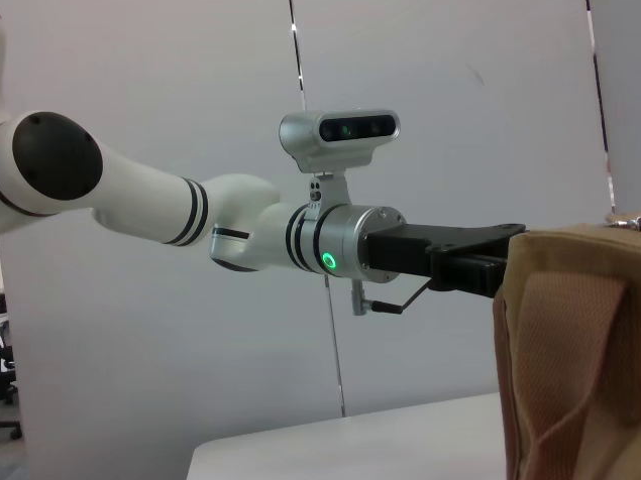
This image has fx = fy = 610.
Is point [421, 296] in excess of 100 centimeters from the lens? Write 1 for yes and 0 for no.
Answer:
0
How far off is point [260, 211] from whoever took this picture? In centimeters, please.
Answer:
It's 55.4 centimeters away.
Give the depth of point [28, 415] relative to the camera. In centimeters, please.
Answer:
Its depth is about 78.0 centimeters.
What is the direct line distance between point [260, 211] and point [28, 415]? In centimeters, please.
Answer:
45.9 centimeters
